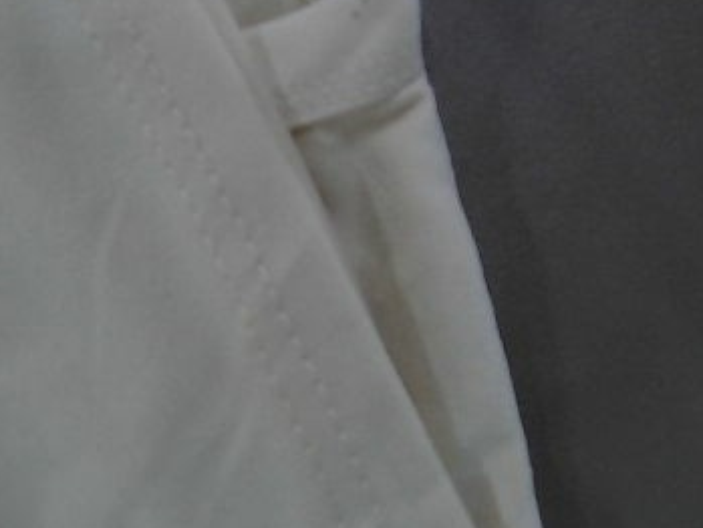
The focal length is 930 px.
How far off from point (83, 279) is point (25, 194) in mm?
17

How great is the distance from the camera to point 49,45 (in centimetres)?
14.9

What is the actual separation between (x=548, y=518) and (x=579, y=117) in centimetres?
6.6

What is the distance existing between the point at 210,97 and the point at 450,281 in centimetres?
4.8

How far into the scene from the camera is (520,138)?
0.155m

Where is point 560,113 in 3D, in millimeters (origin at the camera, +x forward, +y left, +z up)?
(155, -34, 25)

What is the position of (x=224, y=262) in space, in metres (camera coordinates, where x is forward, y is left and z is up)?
(0.149, 0.020, 0.000)

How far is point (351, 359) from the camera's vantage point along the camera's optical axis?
0.148 metres

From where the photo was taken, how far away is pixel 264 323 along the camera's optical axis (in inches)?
5.83

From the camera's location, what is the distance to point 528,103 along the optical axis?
0.155 meters

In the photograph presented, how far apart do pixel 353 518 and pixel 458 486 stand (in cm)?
1.7

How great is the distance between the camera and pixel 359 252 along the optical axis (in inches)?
5.91

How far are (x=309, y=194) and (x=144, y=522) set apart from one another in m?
0.058

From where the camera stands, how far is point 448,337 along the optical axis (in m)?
0.149

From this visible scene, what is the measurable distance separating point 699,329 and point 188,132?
89 mm

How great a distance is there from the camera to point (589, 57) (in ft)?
0.511

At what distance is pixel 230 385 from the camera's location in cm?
14.7

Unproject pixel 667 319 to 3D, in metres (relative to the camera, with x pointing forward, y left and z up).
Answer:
(0.155, -0.052, -0.009)
